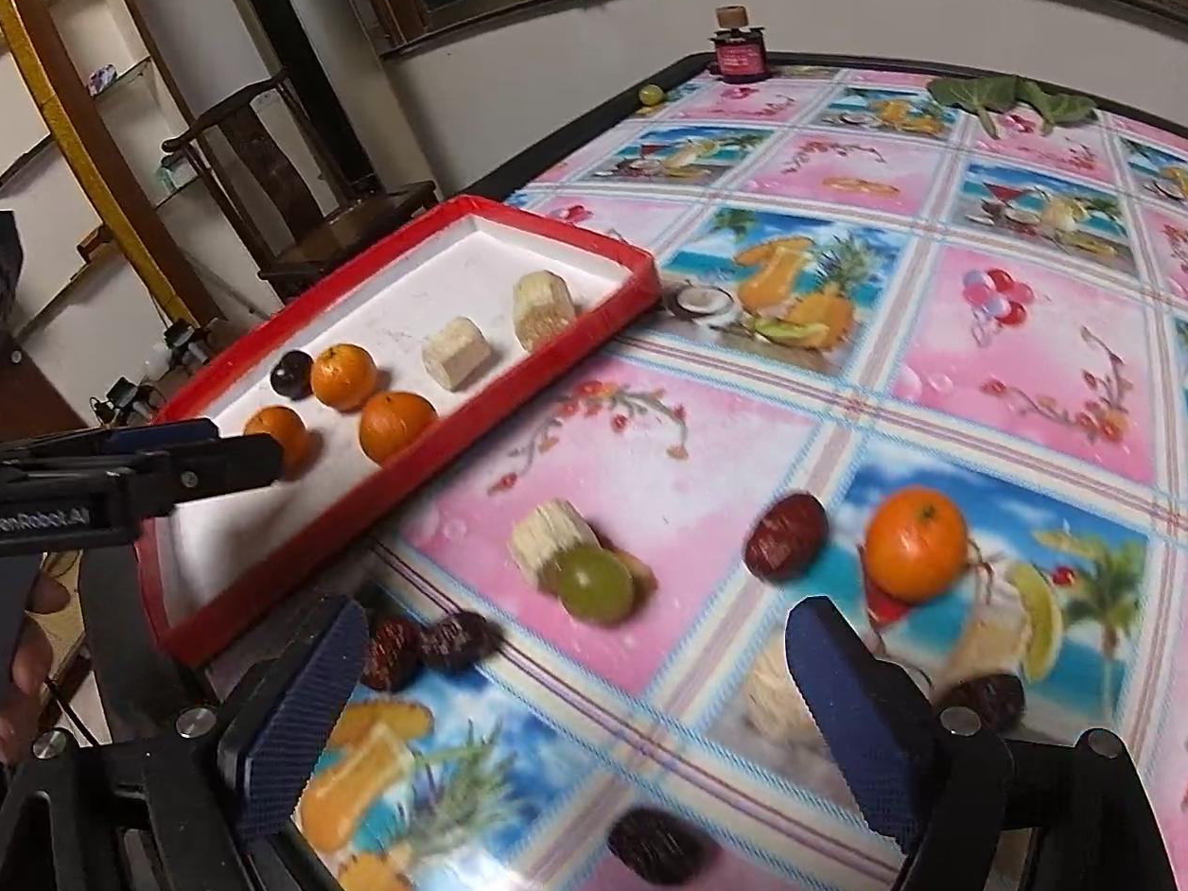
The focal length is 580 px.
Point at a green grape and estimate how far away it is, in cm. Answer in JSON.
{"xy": [597, 591], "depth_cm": 17.3}
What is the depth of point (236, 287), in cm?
180.5
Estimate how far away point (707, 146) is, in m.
0.431
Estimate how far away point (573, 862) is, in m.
0.134
